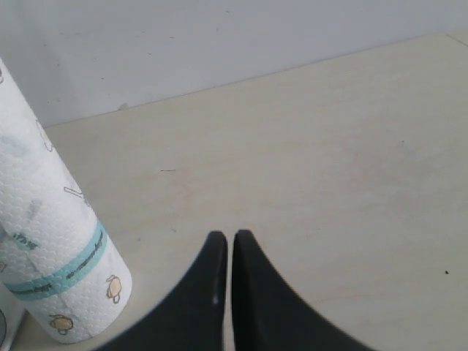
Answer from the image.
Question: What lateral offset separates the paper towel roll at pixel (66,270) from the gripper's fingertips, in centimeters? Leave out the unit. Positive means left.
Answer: +12.3

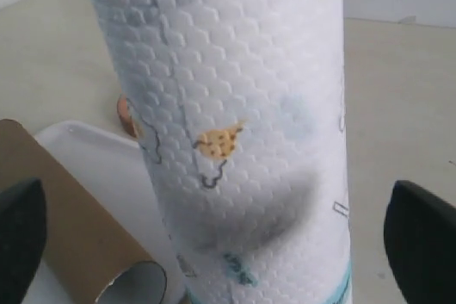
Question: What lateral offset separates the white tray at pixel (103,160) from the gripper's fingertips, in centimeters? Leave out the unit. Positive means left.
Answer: +11.3

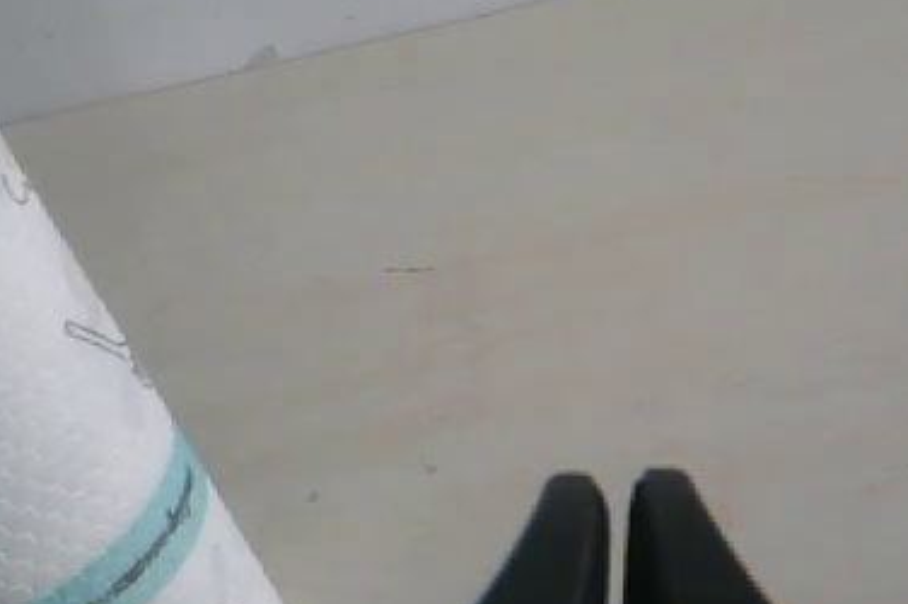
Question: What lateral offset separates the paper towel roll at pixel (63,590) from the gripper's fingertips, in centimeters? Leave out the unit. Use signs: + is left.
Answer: +12.4

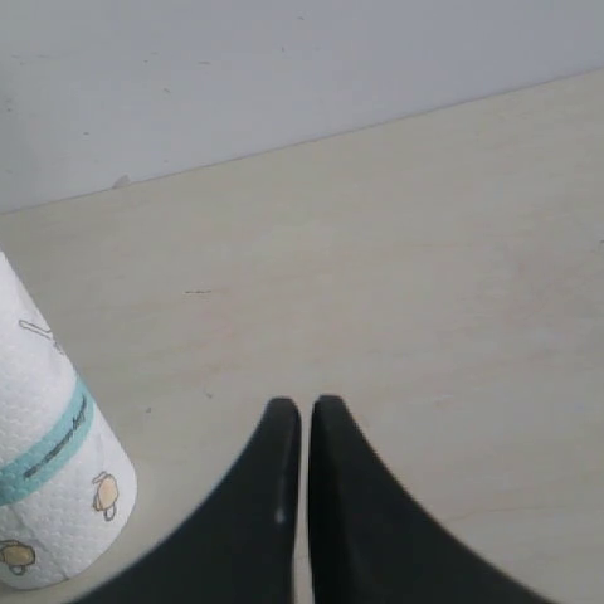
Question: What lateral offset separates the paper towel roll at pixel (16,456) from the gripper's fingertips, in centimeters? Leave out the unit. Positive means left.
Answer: +12.4

